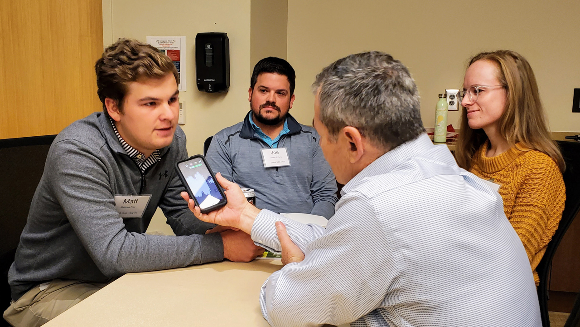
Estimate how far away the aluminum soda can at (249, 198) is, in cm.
145.1
